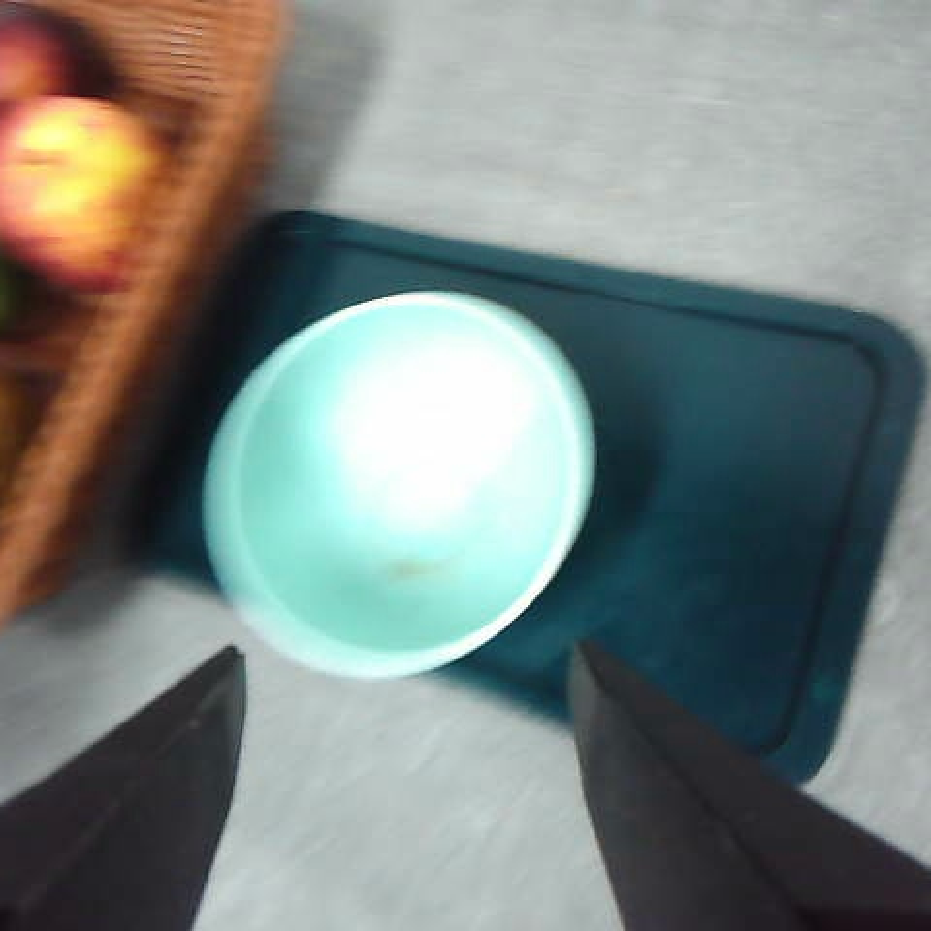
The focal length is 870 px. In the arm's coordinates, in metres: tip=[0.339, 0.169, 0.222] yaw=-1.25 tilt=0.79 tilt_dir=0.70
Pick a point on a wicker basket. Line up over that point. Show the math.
Wicker basket: at (18, 328)
Spot straight below the gripper: (598, 741)
Offset right in the image ≈ -0.239 m
Offset up in the image ≈ 0.174 m
Image right, in the arm's axes = (cos(yaw), sin(yaw)) = (cos(-1.25), sin(-1.25)) = (0.315, -0.949)
Image up, in the arm's axes = (-sin(yaw), cos(yaw)) = (0.949, 0.315)
Move = offset right * image right + offset up * image up = -0.239 * (0.315, -0.949) + 0.174 * (0.949, 0.315) = (0.090, 0.282) m
Goal = tip + move = (0.339, 0.169) + (0.090, 0.282) = (0.429, 0.451) m
Length of the move = sqrt(0.090^2 + 0.282^2) = 0.296 m
Lined up already (within 0.02 m)? 0.296 >= 0.02, so no
